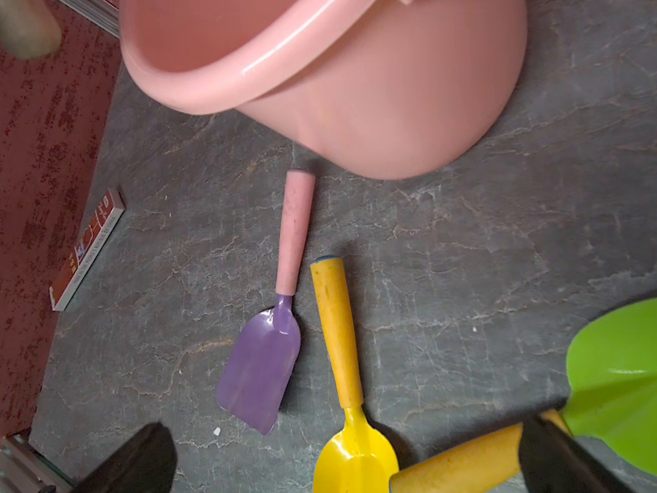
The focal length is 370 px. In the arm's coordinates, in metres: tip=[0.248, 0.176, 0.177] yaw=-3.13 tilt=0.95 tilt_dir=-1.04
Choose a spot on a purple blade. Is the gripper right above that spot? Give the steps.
Purple blade: at (251, 387)
Spot straight below the gripper: (502, 399)
Error right in the image ~ -0.199 m
Error up in the image ~ -0.001 m
Image right, in the arm's axes = (cos(yaw), sin(yaw)) = (cos(-3.13), sin(-3.13)) = (-1.000, -0.012)
Image up, in the arm's axes = (-sin(yaw), cos(yaw)) = (0.012, -1.000)
Move = error right * image right + error up * image up = -0.199 * (-1.000, -0.012) + (-0.001) * (0.012, -1.000) = (0.199, 0.003) m
Target = tip + move = (0.248, 0.176) + (0.199, 0.003) = (0.447, 0.179) m
Distance to move = sqrt(0.199**2 + 0.003**2) = 0.199 m
Lined up (within 0.02 m)? 0.199 >= 0.02, so no
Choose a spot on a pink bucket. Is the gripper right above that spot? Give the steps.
Pink bucket: at (373, 68)
Spot straight below the gripper: (502, 399)
Error right in the image ~ -0.006 m
Error up in the image ~ 0.133 m
Image right, in the arm's axes = (cos(yaw), sin(yaw)) = (cos(-3.13), sin(-3.13)) = (-1.000, -0.012)
Image up, in the arm's axes = (-sin(yaw), cos(yaw)) = (0.012, -1.000)
Move = error right * image right + error up * image up = -0.006 * (-1.000, -0.012) + 0.133 * (0.012, -1.000) = (0.008, -0.133) m
Target = tip + move = (0.248, 0.176) + (0.008, -0.133) = (0.256, 0.043) m
Distance to move = sqrt(0.008**2 + (-0.133)**2) = 0.133 m
Lined up (within 0.02 m)? 0.133 >= 0.02, so no
